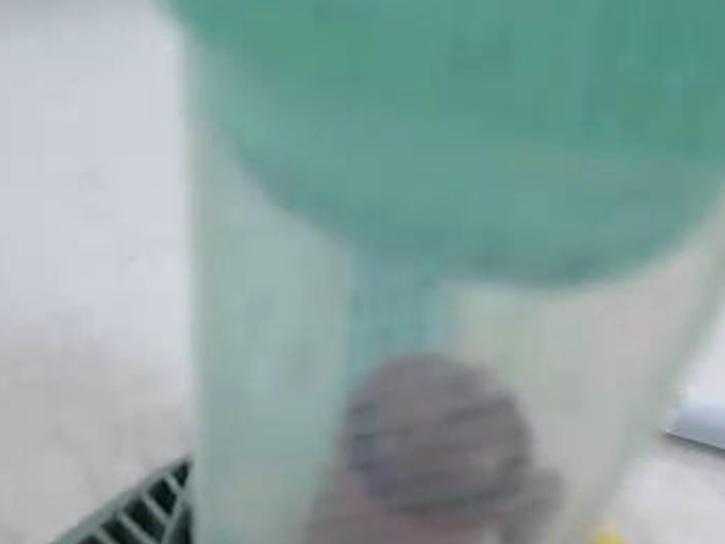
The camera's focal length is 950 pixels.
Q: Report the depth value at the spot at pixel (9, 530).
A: 23.4 centimetres.
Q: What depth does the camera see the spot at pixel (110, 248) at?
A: 30.8 centimetres.
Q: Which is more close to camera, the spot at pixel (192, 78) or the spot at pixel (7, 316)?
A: The spot at pixel (7, 316).
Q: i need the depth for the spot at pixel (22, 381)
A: 26.6 centimetres.
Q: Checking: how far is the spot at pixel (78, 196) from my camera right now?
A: 32.4 centimetres.
